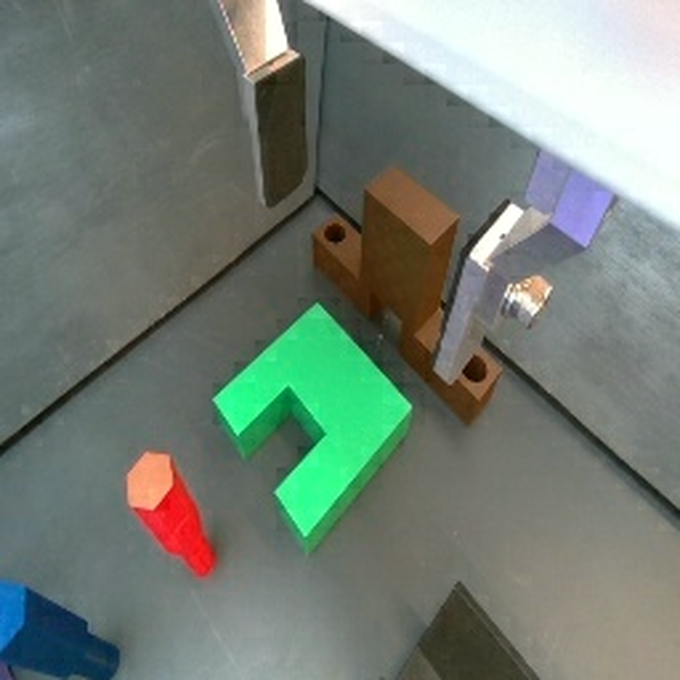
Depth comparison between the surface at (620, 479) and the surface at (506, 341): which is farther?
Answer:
surface at (506, 341)
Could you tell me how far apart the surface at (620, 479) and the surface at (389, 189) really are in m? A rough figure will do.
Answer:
0.23
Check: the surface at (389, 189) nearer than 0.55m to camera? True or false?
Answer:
true
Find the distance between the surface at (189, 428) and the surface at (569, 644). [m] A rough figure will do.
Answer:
0.27
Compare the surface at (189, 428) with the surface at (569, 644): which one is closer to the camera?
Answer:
surface at (569, 644)
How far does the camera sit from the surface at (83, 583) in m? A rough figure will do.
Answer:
0.26
